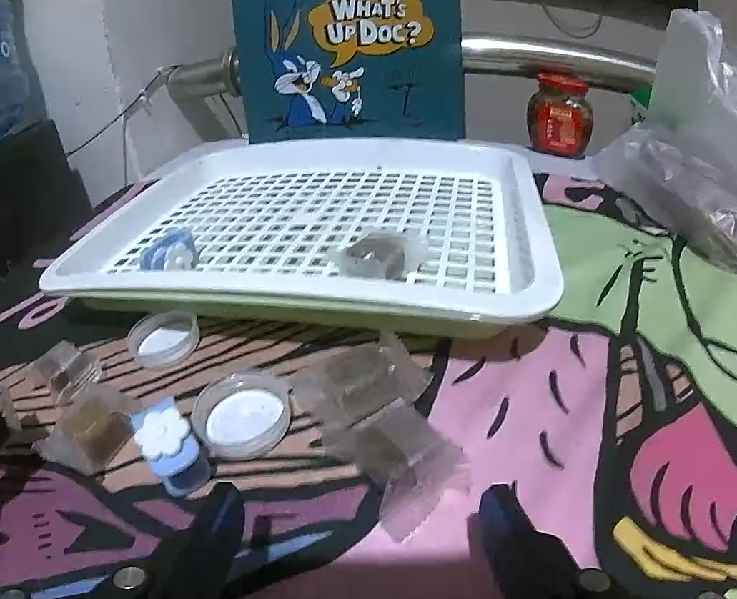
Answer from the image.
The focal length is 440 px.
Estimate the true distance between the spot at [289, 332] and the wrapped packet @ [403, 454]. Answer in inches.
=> approx. 4.2 inches
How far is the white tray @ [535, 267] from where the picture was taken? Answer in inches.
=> approx. 7.8 inches
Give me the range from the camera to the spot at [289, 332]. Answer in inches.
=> approx. 8.9 inches
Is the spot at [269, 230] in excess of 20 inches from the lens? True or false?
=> false
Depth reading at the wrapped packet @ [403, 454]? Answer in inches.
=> approx. 5.5 inches
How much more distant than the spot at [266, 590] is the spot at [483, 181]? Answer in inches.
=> approx. 9.9 inches
